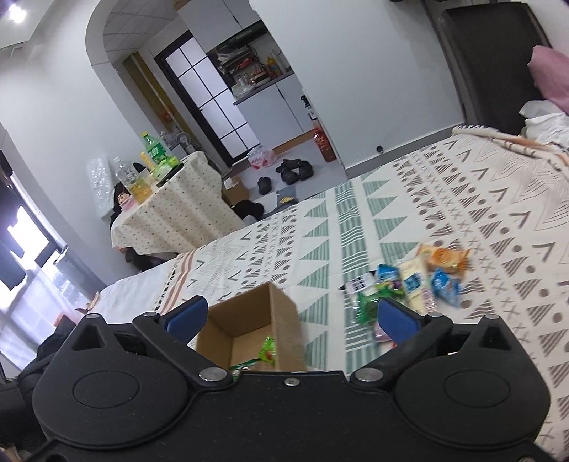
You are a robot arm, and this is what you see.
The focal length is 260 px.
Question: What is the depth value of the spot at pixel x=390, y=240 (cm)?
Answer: 47.8

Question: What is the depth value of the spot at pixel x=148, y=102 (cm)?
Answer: 272.8

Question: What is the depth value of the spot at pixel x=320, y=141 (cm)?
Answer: 188.6

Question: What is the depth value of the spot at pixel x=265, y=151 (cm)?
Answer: 261.6

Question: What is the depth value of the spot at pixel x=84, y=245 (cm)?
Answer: 138.7

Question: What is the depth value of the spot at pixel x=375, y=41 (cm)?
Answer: 114.7

